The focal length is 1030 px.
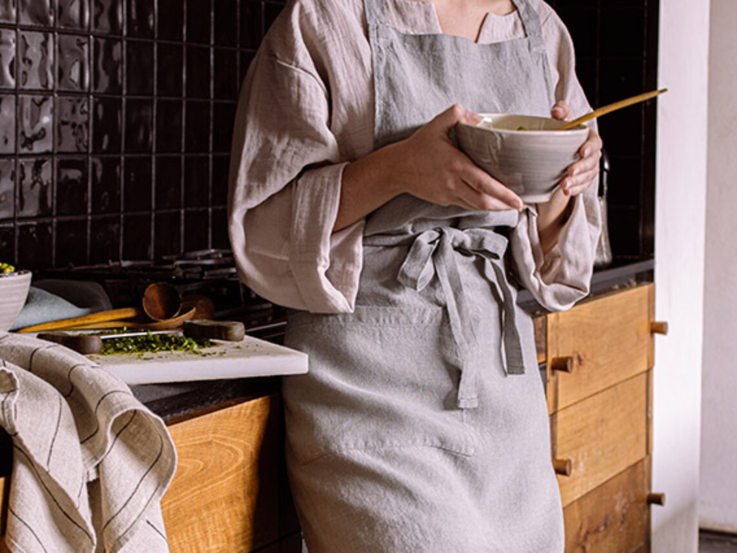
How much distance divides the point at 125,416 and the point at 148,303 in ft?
1.34

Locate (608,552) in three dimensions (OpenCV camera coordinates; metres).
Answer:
(0.53, 0.61, 2.28)

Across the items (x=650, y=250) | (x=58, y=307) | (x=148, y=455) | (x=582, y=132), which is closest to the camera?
(x=148, y=455)

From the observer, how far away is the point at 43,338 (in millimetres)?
1227

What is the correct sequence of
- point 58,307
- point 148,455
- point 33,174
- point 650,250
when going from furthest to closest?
point 650,250, point 33,174, point 58,307, point 148,455

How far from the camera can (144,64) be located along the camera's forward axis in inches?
81.5

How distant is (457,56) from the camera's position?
4.47ft

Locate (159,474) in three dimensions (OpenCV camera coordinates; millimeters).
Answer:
(-206, 196, 1010)

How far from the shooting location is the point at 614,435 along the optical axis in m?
2.29

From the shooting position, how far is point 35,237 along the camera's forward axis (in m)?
1.88

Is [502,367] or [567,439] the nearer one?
[502,367]

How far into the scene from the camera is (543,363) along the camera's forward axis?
198 cm

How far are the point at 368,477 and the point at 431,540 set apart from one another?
4.2 inches

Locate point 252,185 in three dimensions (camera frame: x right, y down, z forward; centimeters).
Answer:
(-15, -11, 129)

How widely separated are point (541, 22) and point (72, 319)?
78 centimetres

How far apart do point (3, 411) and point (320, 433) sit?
1.48 ft

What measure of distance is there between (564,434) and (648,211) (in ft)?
2.44

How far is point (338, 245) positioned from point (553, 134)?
0.31m

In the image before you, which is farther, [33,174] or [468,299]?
[33,174]

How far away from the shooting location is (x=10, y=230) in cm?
184

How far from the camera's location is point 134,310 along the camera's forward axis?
1.39 m

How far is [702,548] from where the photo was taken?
3.57m

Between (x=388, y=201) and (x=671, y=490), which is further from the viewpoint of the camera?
(x=671, y=490)
